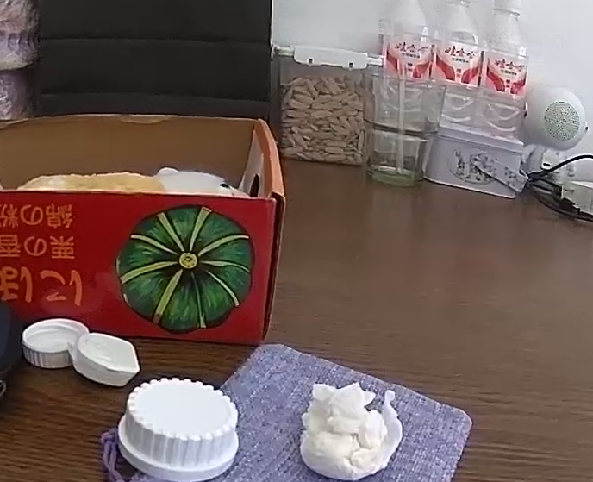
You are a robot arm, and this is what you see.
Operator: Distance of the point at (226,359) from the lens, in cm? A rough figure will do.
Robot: about 28 cm
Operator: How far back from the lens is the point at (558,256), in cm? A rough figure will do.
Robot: about 51 cm
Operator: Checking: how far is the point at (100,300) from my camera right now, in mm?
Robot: about 279 mm
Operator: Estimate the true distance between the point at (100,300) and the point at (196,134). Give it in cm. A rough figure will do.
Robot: about 23 cm
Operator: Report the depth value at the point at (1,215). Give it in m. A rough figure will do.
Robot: about 0.26 m
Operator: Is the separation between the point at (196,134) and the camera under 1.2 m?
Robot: yes
